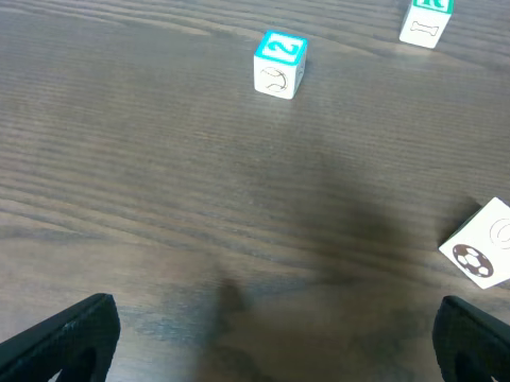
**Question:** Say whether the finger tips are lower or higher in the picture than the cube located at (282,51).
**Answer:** lower

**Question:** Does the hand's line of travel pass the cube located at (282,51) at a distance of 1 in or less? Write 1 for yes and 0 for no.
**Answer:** 0

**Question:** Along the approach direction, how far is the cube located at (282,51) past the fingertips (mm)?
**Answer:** 171

